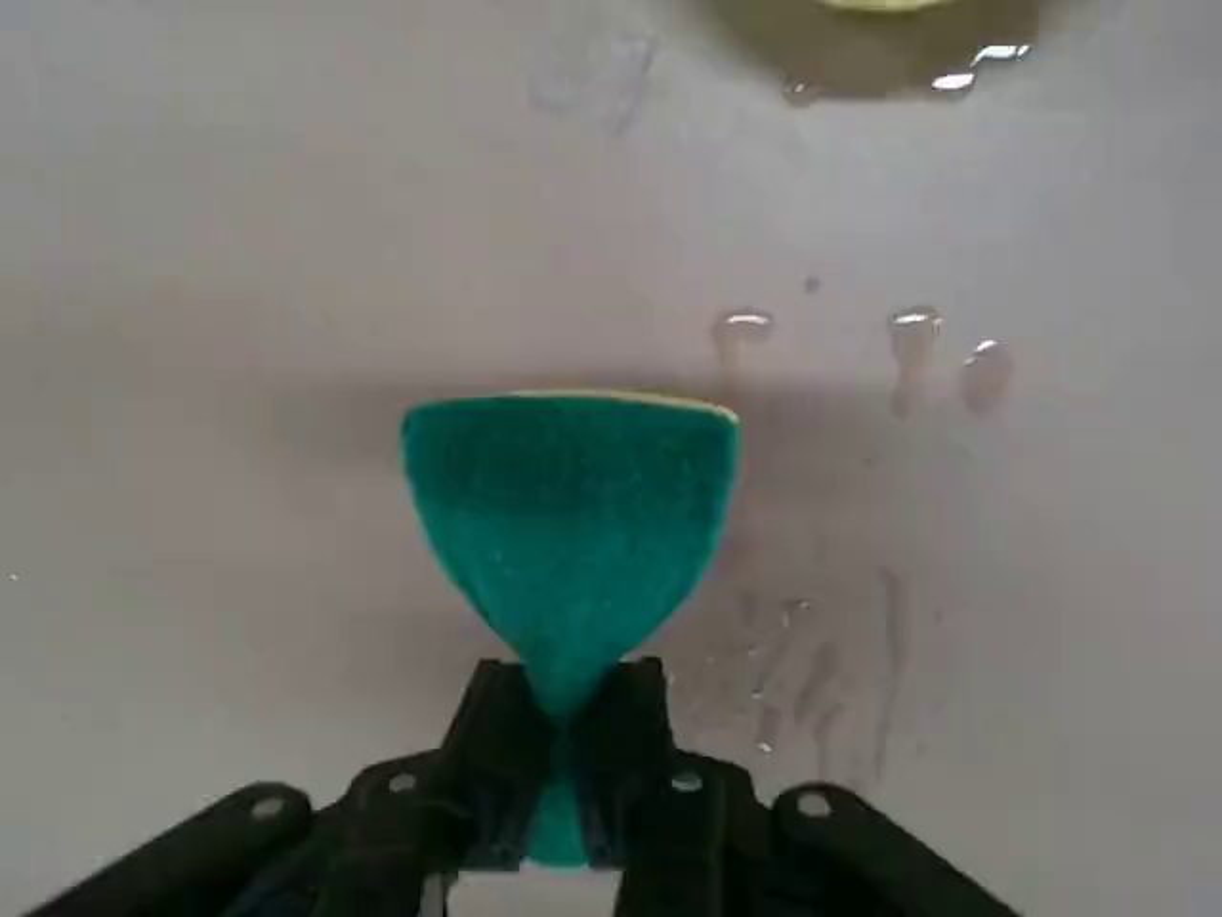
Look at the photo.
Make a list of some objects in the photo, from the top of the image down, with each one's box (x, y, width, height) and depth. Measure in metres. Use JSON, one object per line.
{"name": "water droplet", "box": [783, 78, 36, 29], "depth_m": 0.184}
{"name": "water droplet", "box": [888, 306, 55, 110], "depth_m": 0.192}
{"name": "water droplet", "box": [960, 338, 56, 77], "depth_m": 0.192}

